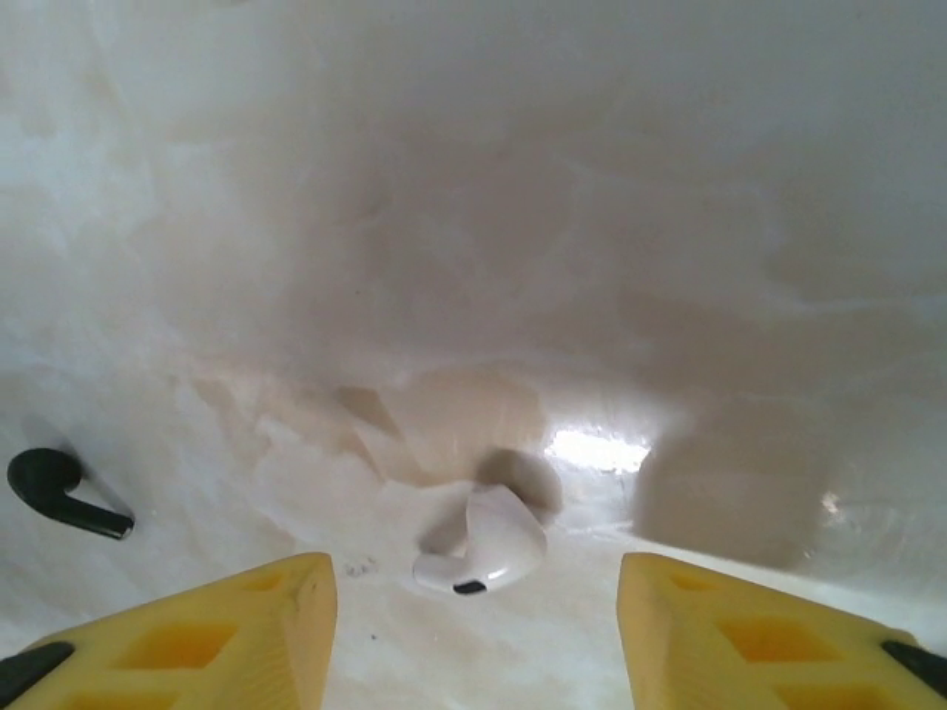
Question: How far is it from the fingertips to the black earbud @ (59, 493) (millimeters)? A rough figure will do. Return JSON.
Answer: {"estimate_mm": 116}

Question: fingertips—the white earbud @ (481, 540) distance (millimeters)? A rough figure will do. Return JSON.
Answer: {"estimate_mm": 8}

